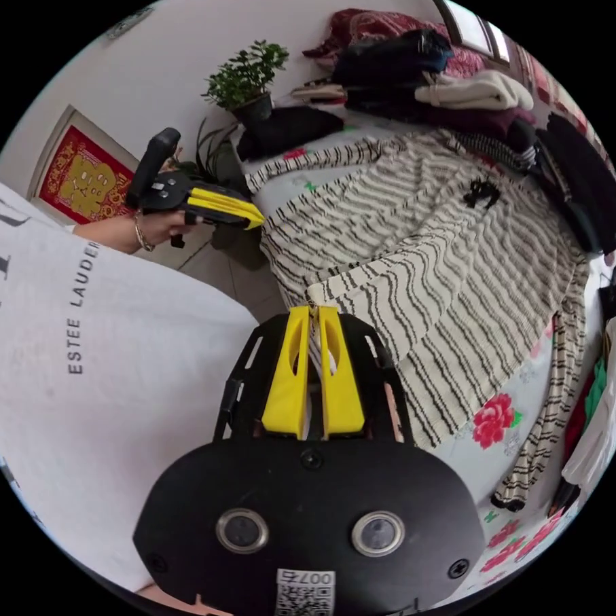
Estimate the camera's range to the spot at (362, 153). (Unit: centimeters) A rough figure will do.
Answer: Close to 34 cm.
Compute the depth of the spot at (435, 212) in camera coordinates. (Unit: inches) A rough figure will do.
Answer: Roughly 10 in.
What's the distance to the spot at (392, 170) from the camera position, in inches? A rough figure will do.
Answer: Approximately 12 in.
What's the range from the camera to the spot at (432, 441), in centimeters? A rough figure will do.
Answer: It's roughly 16 cm from the lens.
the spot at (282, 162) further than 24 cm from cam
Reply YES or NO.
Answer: YES.
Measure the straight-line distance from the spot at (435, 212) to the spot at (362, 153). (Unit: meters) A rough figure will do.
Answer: Looks like 0.24 m.
